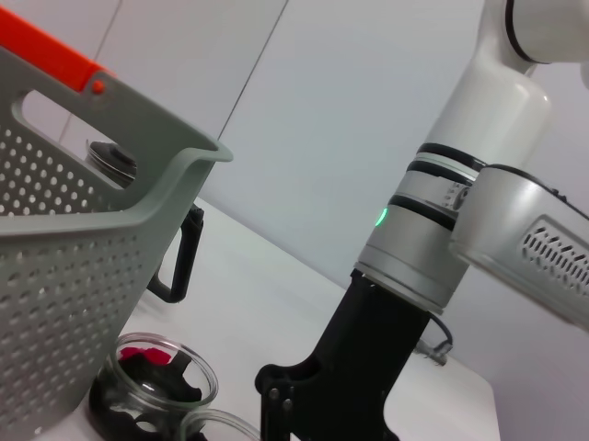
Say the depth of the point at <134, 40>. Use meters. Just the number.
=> 0.958
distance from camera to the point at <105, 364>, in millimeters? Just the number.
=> 365
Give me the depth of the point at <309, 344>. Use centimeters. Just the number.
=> 64.1
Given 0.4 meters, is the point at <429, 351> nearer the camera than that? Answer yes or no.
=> no
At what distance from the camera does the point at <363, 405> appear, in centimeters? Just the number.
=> 33.7
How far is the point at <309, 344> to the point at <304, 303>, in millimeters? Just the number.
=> 119
